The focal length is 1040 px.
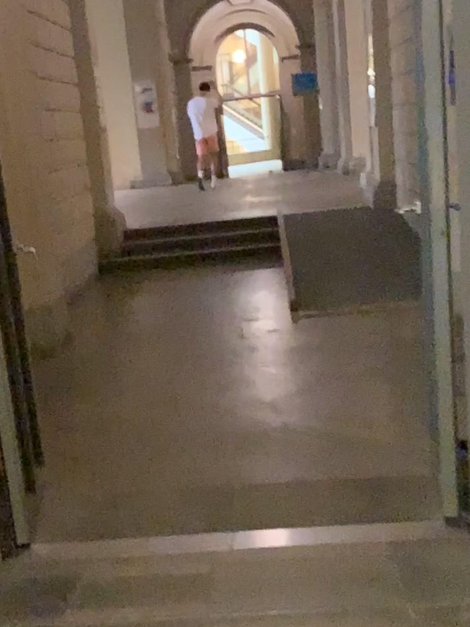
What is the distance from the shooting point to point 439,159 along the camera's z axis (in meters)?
3.52

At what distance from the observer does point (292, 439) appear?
4.74m

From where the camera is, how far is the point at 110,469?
4.55 metres

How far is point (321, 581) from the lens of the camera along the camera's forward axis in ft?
10.9

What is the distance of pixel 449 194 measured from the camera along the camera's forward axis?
3464 millimetres

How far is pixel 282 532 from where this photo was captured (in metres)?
3.77

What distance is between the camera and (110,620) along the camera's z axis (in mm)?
3151

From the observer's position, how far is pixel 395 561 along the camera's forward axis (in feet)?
11.2

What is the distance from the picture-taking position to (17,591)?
343 centimetres
